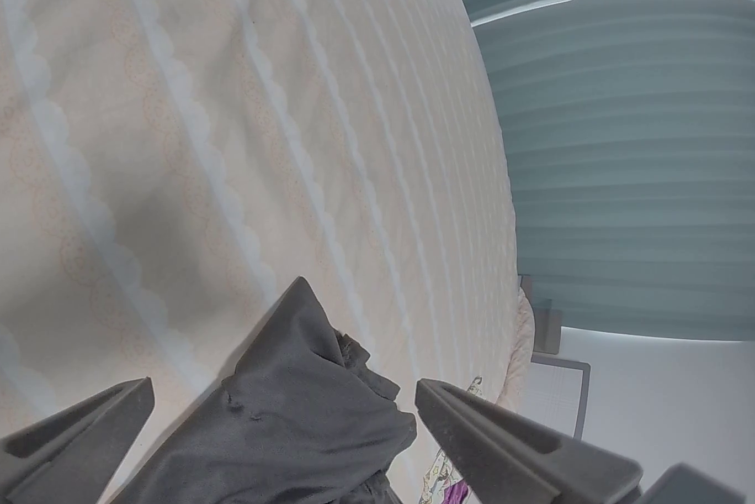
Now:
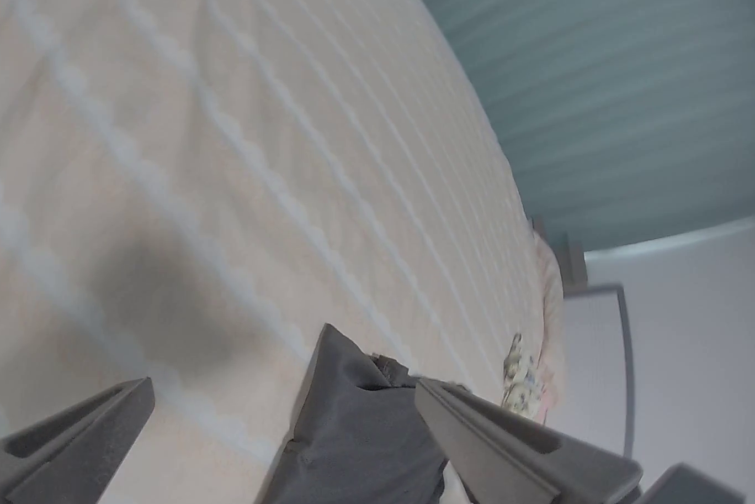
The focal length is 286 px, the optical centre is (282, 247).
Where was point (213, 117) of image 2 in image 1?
[250, 50]
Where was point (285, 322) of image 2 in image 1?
[261, 261]
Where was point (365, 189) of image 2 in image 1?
[373, 171]
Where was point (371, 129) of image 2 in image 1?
[394, 122]
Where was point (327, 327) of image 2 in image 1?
[300, 280]
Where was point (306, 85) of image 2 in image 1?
[344, 59]
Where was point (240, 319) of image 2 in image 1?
[218, 239]
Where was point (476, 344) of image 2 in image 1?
[439, 367]
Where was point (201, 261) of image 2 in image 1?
[198, 169]
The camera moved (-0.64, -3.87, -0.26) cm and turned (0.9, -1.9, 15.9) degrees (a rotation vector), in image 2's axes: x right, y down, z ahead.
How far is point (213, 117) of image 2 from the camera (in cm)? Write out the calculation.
In image 1: (250, 50)
Lens distortion: too large to triangulate
Depth ≈ 19.2 cm
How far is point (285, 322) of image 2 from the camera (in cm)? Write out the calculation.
In image 1: (261, 261)
Lens distortion: small
With the camera's turn undone = (261, 261) rotated by (-0.9, 1.9, -15.9) degrees = (276, 269)
Parallax in y = 269 - 322 = -53 px
Pixels from centre = 269 - 247 = 22 px
Depth = (focal length * move down - pixels from centre * move ahead) / parallax = (286 * (-3.87) - 22 * (-0.26)) / (-53) = (-1106.82 - (-5.72)) / (-53) = -1101.1 / (-53) = 20.8 cm
